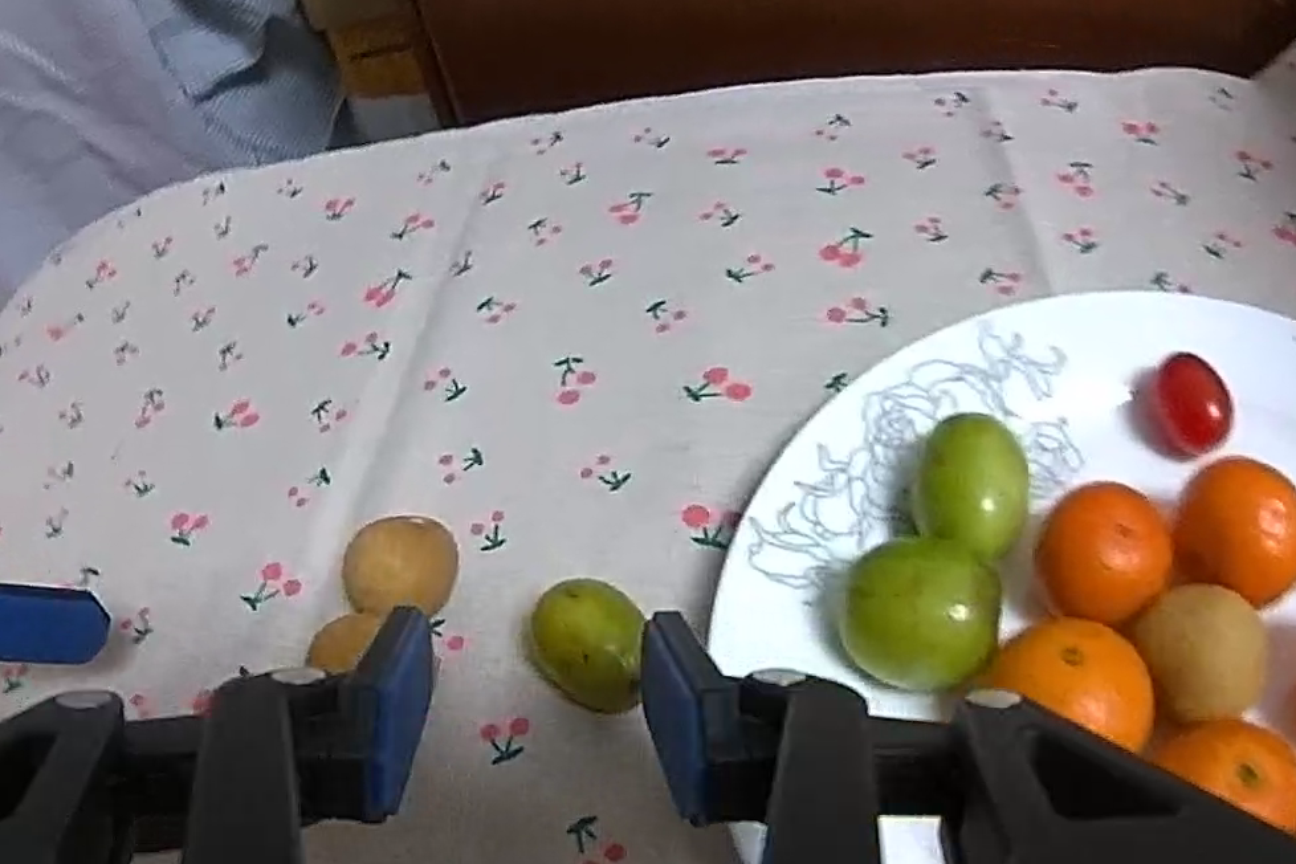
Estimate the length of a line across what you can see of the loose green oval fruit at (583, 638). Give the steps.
Real size ≈ 2.7 cm
Endpoints: (578, 706), (588, 577)
Size in pixels = √((588 - 578)² + (706 - 577)²) = 129 px
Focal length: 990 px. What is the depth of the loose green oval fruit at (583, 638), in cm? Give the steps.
Depth = focal length × real size / size in pixels = 990 × 2.7 / 129 = 20.7 cm
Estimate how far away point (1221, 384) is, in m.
0.19
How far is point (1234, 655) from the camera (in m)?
0.14
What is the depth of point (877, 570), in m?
0.18
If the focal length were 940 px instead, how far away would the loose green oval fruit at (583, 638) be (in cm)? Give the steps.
Depth = focal length × real size / size in pixels = 940 × 2.7 / 129 = 19.7 cm
